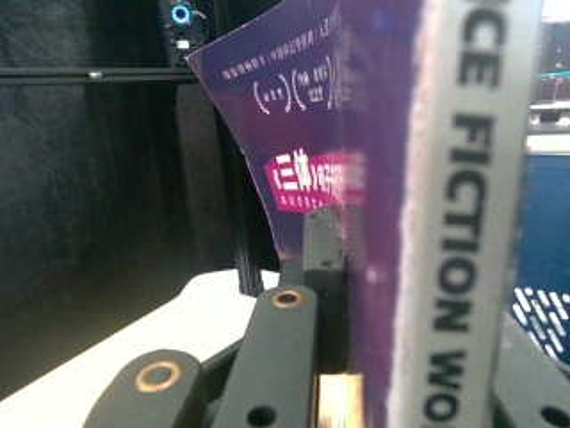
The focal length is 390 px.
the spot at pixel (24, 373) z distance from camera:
1.23m
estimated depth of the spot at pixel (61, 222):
1.25m
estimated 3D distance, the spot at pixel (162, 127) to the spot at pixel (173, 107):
0.09m
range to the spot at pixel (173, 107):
1.51m
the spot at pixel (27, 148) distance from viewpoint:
1.16m
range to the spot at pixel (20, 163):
1.15m
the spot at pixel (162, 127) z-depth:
1.48m
